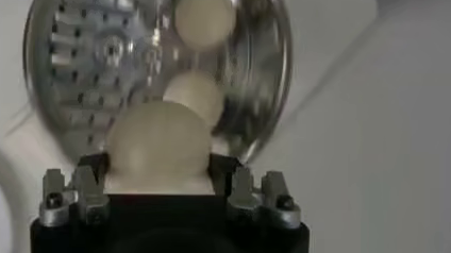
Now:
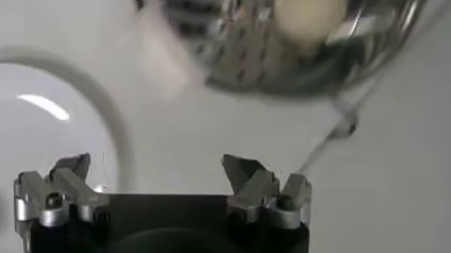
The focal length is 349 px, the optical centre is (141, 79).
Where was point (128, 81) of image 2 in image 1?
[29, 147]
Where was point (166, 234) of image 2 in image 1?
on the gripper
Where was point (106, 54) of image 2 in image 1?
[9, 120]
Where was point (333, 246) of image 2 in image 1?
out of view
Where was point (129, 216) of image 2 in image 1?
on the gripper
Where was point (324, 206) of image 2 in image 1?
out of view
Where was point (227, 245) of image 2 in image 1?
on the gripper
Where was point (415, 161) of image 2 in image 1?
hidden
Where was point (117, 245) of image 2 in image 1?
on the gripper
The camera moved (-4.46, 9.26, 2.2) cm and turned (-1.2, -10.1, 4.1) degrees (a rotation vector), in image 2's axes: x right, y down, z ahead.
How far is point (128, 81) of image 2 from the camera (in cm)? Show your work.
In image 1: (29, 147)
Lens distortion: small
With the camera's turn undone = (29, 147) rotated by (1.2, 10.1, -4.1) degrees = (99, 142)
Shift in y = 142 - 81 = 61 px
Pixels from centre = 142 - 79 = 63 px
Depth = (focal length * move down - pixels from centre * move ahead) / shift = (349 * 9.26 - 63 * 2.2) / 61 = (3231.74 - 138.6) / 61 = 3093.14 / 61 = 50.7 cm
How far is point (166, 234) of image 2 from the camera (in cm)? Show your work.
In image 1: it moves with the camera, so can't triangulate
Depth by eye ~ 13.8 cm
